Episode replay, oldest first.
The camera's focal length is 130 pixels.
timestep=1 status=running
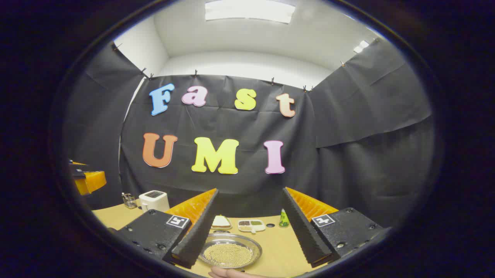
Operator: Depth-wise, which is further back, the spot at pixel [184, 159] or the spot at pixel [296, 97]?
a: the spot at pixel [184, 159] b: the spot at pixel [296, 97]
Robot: b
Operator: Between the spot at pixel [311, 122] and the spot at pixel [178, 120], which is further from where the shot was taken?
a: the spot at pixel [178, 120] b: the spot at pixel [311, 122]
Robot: b
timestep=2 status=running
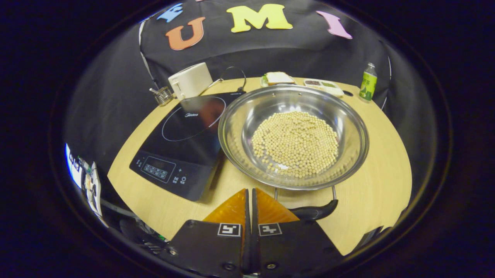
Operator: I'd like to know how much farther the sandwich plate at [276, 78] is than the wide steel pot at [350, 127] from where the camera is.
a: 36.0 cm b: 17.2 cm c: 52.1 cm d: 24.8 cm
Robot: d
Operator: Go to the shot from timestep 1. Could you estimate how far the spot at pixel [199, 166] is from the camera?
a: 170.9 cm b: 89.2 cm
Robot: b
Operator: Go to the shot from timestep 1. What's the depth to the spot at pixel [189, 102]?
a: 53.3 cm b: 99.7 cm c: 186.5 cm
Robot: b
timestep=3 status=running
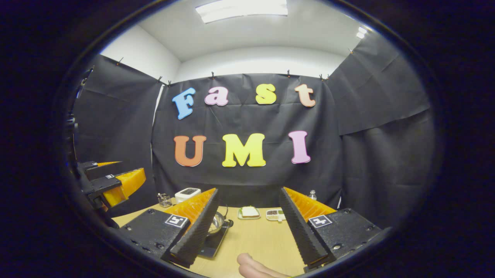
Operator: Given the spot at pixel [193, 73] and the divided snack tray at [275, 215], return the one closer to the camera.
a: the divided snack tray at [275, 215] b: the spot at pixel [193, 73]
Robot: a
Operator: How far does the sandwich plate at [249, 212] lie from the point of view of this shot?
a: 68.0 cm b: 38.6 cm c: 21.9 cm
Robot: a
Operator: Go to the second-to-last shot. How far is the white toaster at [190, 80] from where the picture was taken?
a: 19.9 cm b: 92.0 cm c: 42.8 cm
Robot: c
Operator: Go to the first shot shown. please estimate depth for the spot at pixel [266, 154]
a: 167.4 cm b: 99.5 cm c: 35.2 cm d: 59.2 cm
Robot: b
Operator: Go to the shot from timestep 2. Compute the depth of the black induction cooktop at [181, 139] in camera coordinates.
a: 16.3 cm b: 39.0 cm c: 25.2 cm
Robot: c
